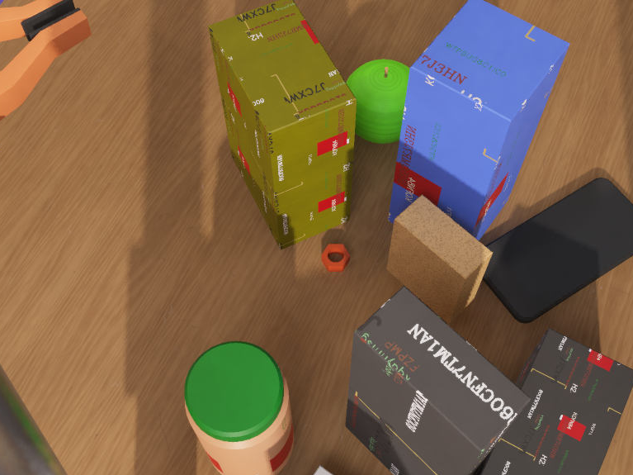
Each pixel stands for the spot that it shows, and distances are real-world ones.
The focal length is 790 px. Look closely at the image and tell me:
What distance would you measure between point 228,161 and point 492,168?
251 mm

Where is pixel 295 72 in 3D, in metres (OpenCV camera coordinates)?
(-0.014, -0.107, 0.511)

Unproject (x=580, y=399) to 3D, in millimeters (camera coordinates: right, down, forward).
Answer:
(165, 101, 495)

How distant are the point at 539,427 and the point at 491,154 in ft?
0.56

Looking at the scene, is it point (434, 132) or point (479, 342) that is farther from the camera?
point (479, 342)

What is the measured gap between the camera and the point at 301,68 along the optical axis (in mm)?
512

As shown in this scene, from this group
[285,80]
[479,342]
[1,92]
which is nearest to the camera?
[1,92]

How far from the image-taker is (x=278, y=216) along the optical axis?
57.9cm

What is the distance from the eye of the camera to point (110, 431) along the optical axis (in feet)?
1.84

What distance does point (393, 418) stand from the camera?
1.476 ft

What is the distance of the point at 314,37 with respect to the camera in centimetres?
52.5

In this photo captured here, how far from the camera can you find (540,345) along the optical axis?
1.680 feet

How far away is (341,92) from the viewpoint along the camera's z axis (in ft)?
1.65

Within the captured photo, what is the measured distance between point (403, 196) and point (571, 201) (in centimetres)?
14.6

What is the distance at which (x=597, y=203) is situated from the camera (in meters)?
0.64

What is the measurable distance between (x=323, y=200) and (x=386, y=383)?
0.21 m

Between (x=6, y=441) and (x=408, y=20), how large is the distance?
23.86 inches

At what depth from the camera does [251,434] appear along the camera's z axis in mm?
437

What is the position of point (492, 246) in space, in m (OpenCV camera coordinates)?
(0.137, 0.007, 0.617)

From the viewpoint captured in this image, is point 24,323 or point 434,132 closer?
point 434,132

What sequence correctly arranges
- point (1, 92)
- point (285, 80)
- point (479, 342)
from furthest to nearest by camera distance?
point (479, 342) > point (285, 80) > point (1, 92)

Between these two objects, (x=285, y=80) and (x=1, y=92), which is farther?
(x=285, y=80)

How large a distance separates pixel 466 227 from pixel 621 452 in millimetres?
189
